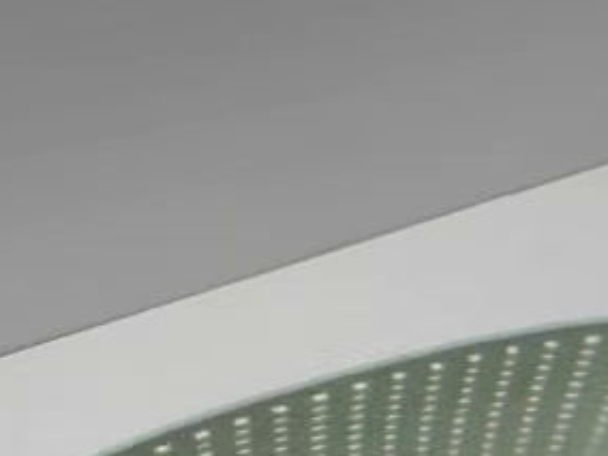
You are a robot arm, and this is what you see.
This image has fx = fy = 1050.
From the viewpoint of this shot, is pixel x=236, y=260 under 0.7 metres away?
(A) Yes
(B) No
A
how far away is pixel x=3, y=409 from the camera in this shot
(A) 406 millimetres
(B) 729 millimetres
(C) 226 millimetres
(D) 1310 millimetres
A
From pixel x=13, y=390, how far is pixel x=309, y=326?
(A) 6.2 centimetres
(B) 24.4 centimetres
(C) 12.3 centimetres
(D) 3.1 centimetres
C
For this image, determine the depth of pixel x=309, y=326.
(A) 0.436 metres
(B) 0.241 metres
A
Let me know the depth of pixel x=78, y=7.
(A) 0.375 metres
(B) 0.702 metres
A
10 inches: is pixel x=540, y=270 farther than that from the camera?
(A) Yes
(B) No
A
